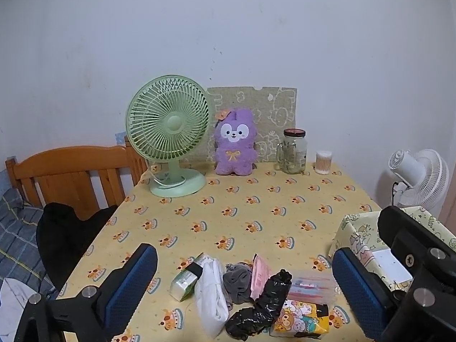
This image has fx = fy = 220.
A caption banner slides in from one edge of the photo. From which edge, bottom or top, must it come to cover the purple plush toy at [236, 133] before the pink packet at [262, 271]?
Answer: Top
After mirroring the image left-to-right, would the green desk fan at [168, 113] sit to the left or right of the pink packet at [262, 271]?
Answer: Right
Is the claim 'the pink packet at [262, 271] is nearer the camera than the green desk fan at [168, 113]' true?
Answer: Yes
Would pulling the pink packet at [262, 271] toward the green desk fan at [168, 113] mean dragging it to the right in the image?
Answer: No
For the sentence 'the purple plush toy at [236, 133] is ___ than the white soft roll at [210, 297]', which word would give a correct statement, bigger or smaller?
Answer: Bigger
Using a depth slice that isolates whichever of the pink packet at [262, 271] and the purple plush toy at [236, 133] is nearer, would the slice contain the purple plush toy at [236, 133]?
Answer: No
